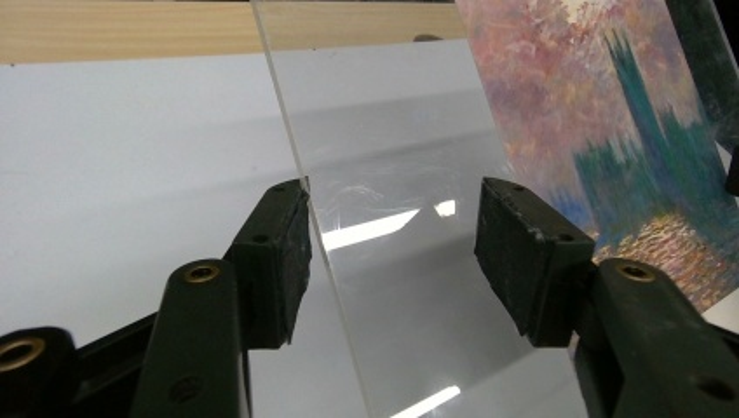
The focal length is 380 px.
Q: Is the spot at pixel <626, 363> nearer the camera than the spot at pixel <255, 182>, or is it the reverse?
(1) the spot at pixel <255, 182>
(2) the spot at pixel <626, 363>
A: (2)
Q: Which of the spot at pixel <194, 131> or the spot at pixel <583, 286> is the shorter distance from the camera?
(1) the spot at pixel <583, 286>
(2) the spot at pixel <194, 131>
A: (1)
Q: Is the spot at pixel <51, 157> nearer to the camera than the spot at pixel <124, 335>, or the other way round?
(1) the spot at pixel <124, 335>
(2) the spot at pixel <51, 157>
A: (1)
